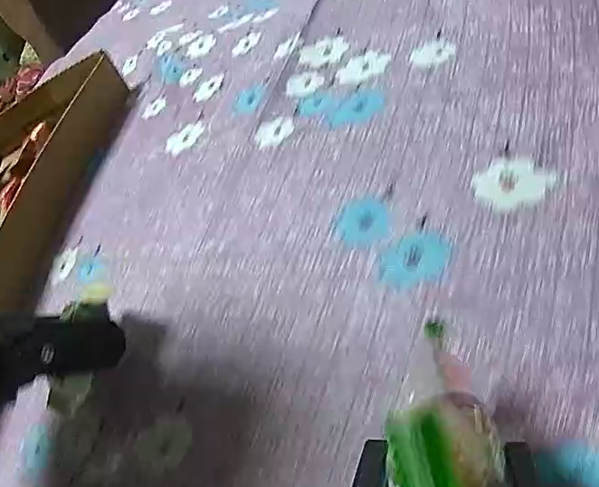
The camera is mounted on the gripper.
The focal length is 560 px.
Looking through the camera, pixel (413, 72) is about 23.3 centimetres away.
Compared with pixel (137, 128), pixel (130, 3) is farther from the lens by 22.4 centimetres.
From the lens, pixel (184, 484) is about 16.3 centimetres away.
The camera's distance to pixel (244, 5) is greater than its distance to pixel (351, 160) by 17.7 centimetres.
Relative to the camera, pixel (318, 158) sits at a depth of 22.7 centimetres.
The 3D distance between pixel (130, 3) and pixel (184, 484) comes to 55.2 centimetres.
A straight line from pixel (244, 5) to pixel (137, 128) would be 12.8 centimetres long.
